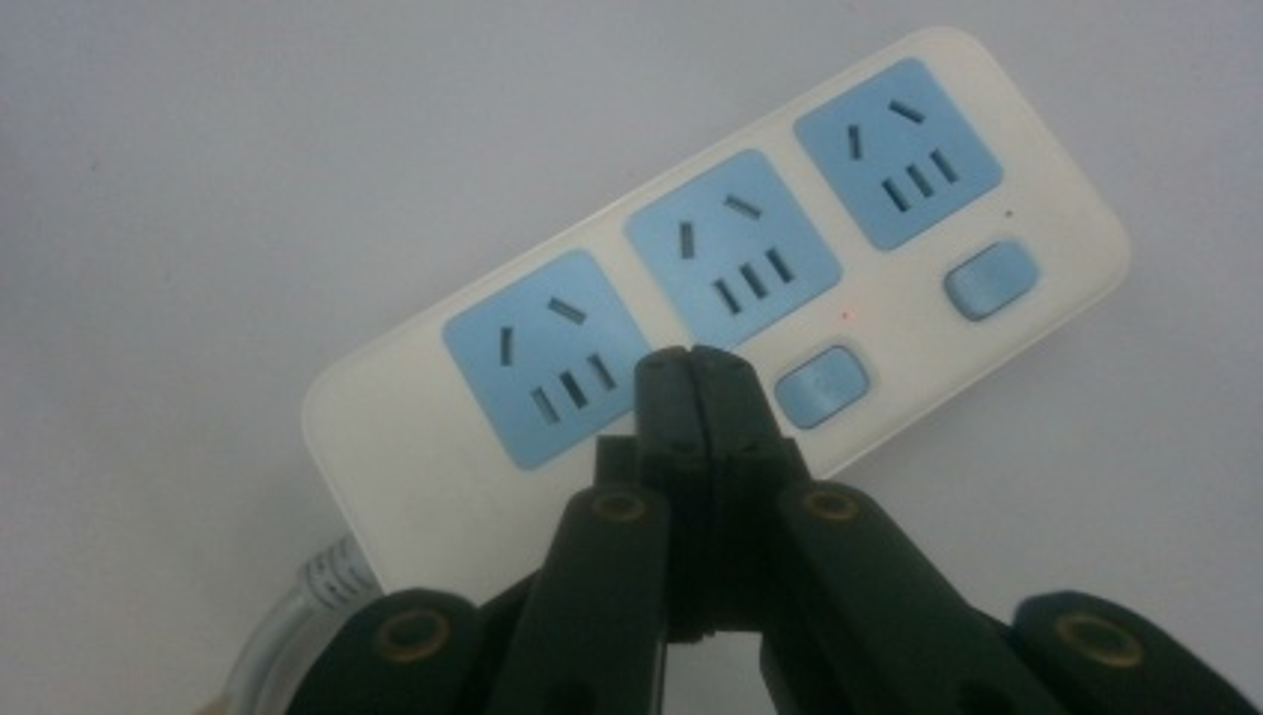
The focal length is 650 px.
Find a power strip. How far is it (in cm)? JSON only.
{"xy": [883, 236], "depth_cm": 13.3}
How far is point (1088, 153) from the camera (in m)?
0.17
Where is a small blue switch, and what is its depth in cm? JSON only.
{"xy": [817, 391], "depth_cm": 12.8}
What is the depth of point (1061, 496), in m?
0.15
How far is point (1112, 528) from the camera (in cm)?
15.3
